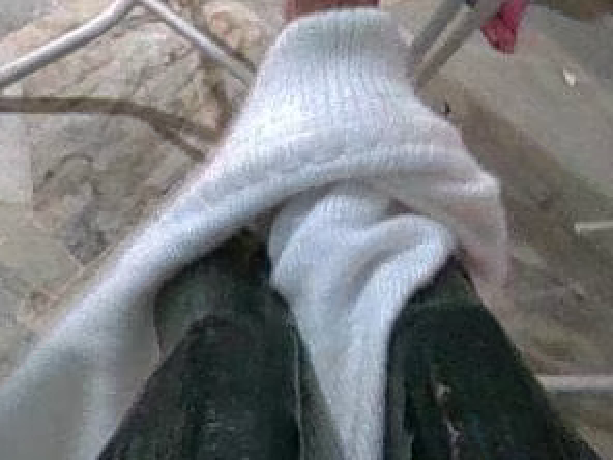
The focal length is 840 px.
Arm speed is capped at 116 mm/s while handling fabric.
[request] depth of the point at column 110, row 115
Measure in mm.
[reply] 1109
[request] Of the point at column 495, row 421 and the bunched white cloth at column 357, row 152, which lies nearer to the camera?
[reply] point at column 495, row 421
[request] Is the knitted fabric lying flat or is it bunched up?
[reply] bunched up
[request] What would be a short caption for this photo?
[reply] White knit fabric between dark gripper fingers
[request] What's farther from the viewpoint: the point at column 226, row 357 or the point at column 42, row 42?
[reply] point at column 42, row 42
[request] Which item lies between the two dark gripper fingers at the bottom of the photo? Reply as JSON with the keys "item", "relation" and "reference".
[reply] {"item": "white knit fabric", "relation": "between", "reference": "dark gripper fingers"}
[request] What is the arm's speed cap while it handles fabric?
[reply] 116 mm/s
